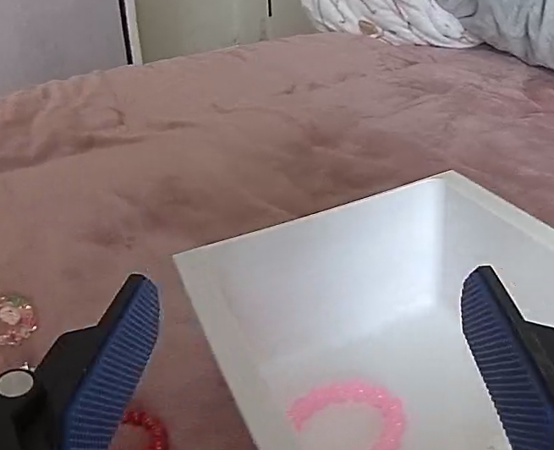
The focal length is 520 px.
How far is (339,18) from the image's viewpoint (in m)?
0.903

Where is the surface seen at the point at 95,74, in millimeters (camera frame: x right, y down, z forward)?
(-265, -209, 698)

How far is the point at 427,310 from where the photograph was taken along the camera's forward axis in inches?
14.02

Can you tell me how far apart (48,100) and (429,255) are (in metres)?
0.532

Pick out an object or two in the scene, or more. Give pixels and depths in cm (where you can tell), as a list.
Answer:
- white box (356, 255): 32.0 cm
- pink bracelet (348, 433)
- red bracelet (140, 441)

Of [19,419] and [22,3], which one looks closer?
[19,419]

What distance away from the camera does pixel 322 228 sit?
0.988ft

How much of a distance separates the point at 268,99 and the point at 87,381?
61.5 cm

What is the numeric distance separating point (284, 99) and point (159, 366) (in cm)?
43.3

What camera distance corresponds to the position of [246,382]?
194mm

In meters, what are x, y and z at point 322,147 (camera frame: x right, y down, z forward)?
(0.051, -0.086, 0.573)

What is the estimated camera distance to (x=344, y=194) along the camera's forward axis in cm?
50.2

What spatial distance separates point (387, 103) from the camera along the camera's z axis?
2.140 feet

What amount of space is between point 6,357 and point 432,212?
31.0 cm

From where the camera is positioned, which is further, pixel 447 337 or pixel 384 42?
pixel 384 42

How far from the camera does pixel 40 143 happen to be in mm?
566

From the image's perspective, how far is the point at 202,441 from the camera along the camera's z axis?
0.281 meters

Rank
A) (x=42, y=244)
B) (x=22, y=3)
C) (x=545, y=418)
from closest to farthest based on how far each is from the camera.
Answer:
(x=545, y=418) < (x=42, y=244) < (x=22, y=3)
